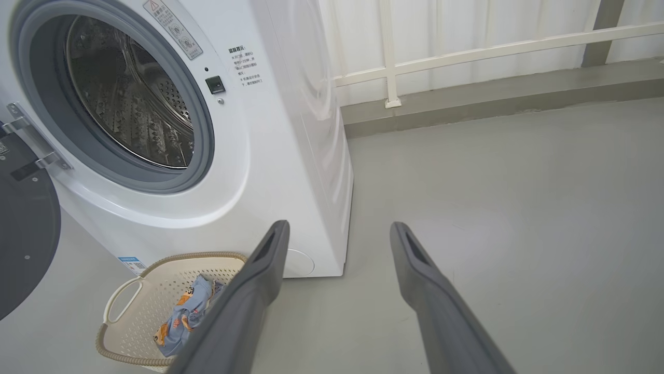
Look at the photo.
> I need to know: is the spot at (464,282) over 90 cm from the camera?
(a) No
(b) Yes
a
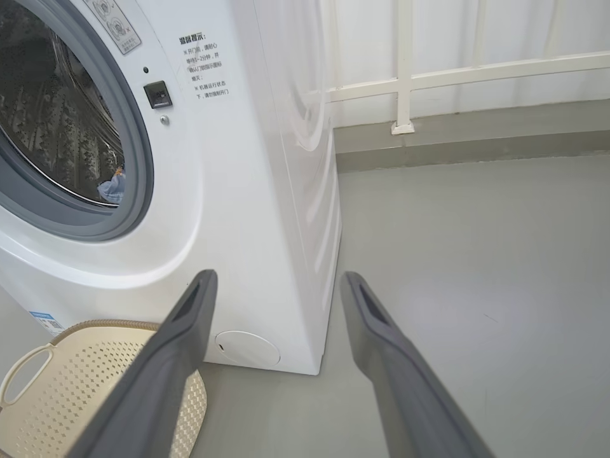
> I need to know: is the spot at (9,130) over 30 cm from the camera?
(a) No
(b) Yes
b
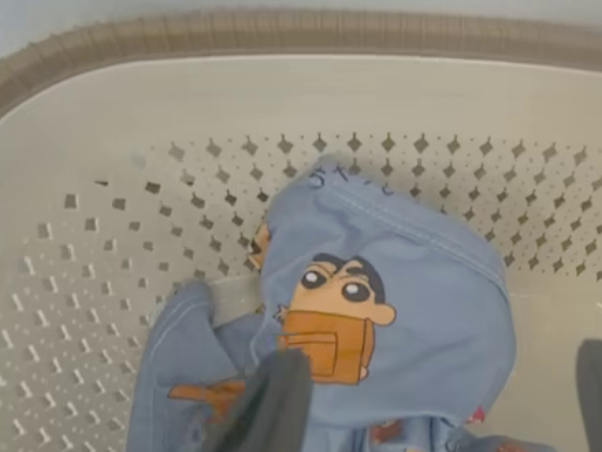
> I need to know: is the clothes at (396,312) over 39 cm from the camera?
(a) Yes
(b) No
b
